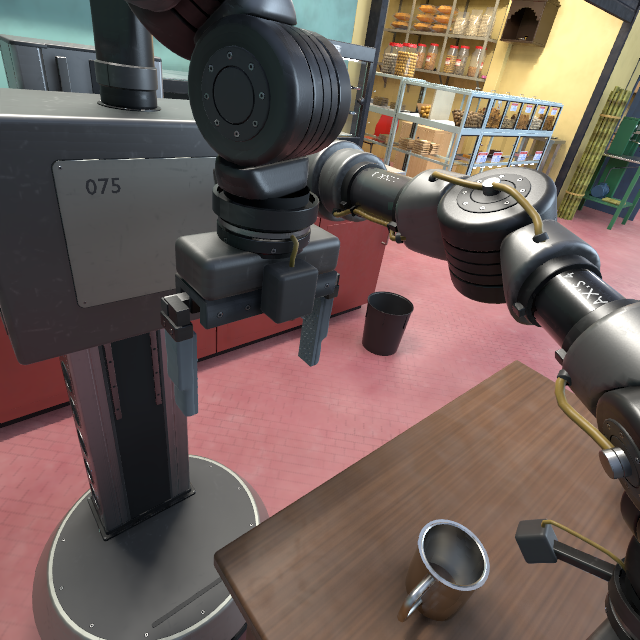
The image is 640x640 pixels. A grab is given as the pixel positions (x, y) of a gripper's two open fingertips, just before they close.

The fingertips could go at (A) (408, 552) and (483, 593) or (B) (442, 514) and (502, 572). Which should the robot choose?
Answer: A

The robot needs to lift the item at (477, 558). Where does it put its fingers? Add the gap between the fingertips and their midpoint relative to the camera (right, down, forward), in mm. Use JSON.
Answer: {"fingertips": [[407, 561], [483, 596]], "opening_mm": 90, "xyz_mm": [145, 300, 489]}

